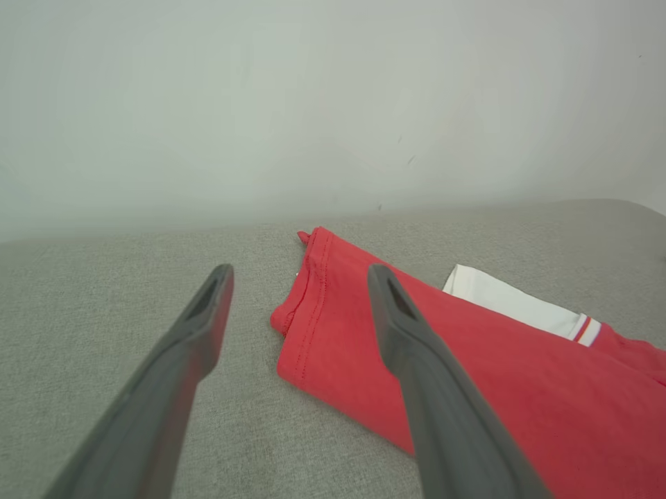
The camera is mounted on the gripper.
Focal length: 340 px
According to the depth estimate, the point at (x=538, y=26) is 471 mm from the camera.
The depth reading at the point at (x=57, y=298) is 235 mm.
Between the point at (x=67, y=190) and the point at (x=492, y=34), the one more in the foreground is the point at (x=67, y=190).
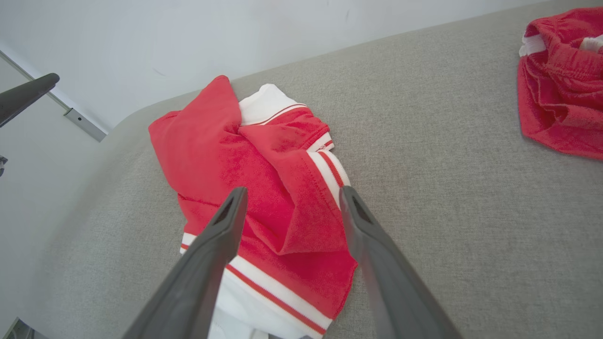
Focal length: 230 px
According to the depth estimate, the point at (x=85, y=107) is 881 mm from the camera.
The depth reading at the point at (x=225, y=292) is 160 mm.
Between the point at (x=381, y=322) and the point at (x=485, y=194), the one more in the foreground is the point at (x=381, y=322).
